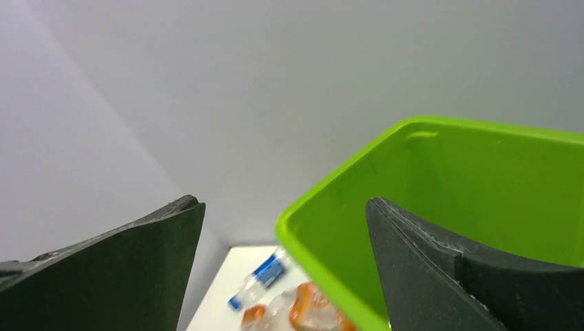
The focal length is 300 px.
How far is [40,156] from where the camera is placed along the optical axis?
62.8cm

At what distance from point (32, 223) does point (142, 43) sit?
435 millimetres

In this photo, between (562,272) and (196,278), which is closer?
(562,272)

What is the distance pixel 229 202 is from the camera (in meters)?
0.889

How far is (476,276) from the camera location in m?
0.064

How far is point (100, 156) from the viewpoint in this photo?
2.415ft

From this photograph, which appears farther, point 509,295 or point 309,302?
point 309,302

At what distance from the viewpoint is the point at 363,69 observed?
53.0 cm

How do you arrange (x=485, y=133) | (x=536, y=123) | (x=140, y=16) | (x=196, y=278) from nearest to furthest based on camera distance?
(x=485, y=133), (x=536, y=123), (x=140, y=16), (x=196, y=278)

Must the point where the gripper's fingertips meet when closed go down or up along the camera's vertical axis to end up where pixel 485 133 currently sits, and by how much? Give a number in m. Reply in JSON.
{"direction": "up", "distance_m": 0.059}

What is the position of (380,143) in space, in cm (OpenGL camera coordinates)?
(13.9, 3.4, -45.7)

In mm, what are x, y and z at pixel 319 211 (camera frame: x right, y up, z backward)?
(43, -66, -429)

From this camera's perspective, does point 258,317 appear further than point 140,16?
Yes

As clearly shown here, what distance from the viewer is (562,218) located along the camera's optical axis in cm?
35.5

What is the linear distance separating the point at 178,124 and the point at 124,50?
0.200 meters

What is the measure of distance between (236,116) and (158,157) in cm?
32.4

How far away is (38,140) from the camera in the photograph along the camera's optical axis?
629mm

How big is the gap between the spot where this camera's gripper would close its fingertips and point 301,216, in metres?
0.271

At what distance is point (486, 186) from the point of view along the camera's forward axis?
0.420 m

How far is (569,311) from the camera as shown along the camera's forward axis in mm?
47

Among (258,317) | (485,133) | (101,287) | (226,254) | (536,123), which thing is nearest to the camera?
(101,287)

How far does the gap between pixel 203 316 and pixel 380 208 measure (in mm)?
860

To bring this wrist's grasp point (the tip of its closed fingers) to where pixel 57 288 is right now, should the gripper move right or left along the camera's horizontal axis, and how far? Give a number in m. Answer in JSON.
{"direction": "left", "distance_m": 0.041}

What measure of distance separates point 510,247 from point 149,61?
77.1 centimetres

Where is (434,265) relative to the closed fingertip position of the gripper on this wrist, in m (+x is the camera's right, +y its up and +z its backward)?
(0.043, -0.010, 0.067)

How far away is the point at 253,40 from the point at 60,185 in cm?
52.7

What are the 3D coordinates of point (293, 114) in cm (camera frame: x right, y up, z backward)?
(0.8, 10.6, -63.5)
